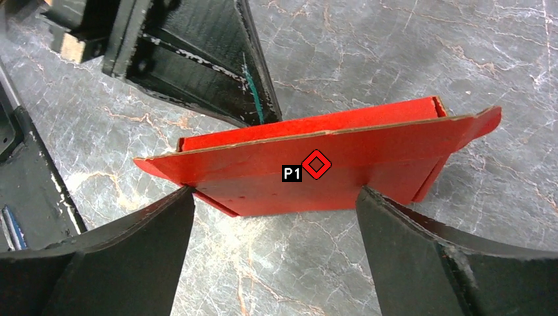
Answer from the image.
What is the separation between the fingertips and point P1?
0.034 metres
